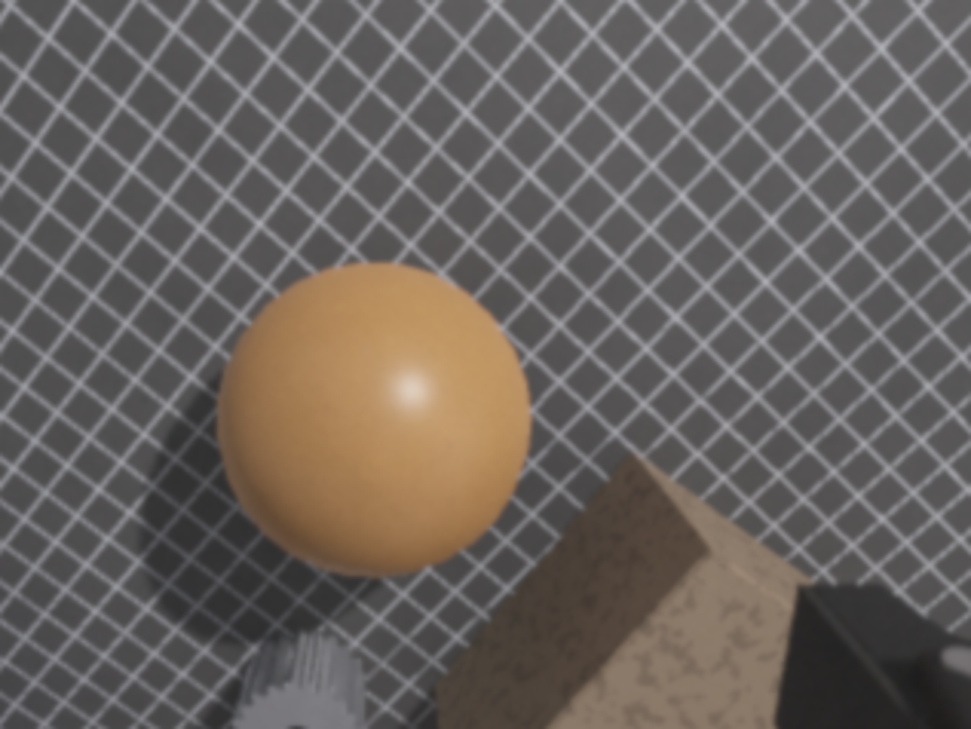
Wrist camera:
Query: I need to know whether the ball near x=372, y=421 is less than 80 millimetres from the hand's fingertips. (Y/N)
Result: Y
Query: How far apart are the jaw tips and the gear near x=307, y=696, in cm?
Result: around 9.6 centimetres
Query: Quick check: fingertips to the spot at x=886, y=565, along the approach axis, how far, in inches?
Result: around 4.1 inches
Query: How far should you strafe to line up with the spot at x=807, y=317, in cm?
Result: right 9.2 centimetres
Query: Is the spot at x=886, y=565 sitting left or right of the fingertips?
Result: right
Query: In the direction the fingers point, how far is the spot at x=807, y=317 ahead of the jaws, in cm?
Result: around 10.4 centimetres
